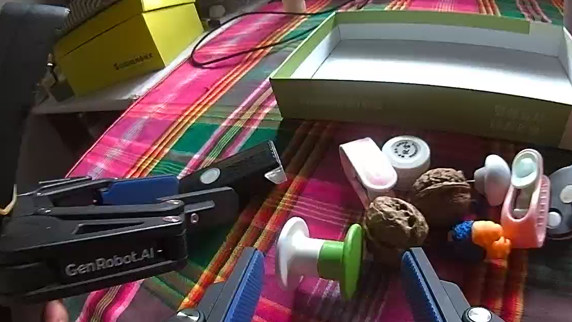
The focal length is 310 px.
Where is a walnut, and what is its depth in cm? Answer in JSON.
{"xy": [396, 225], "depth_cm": 12.7}
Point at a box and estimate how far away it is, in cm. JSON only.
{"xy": [486, 75], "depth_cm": 23.2}
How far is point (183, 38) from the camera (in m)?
0.444
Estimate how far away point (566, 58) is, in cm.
21.6
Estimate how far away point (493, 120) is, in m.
0.172
